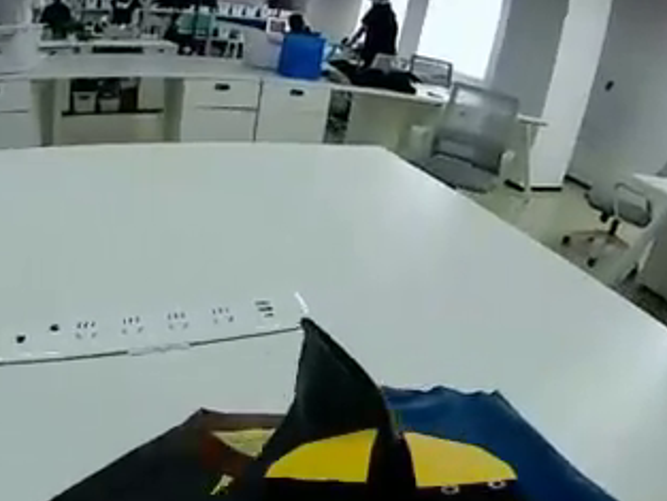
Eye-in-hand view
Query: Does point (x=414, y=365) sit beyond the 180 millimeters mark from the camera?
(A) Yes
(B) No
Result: (A) Yes
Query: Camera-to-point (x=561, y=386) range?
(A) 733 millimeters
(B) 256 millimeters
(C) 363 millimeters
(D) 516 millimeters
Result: (C) 363 millimeters
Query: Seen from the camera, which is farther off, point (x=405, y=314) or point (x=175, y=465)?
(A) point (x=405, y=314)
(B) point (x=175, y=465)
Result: (A) point (x=405, y=314)
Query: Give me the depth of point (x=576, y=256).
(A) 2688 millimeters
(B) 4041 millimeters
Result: (A) 2688 millimeters
